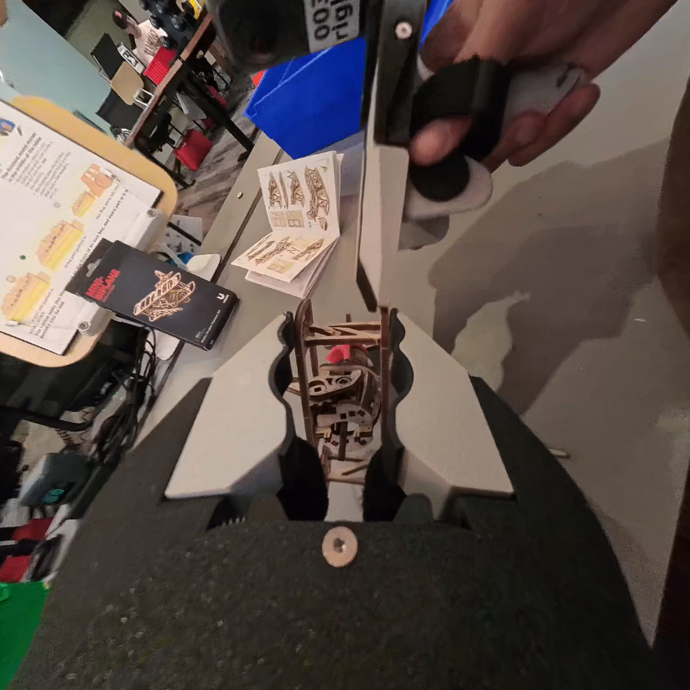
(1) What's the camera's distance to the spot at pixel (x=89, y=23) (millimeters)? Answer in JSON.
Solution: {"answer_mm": 4932}
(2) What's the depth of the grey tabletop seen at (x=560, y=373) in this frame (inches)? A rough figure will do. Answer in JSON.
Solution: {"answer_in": 7}
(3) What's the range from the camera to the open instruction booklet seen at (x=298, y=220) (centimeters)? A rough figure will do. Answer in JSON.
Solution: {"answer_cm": 40}
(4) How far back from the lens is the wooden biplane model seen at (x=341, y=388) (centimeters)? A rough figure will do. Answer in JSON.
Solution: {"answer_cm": 16}
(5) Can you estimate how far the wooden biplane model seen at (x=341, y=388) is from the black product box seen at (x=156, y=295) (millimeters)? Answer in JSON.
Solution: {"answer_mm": 381}
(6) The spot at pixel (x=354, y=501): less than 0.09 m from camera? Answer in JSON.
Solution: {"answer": false}
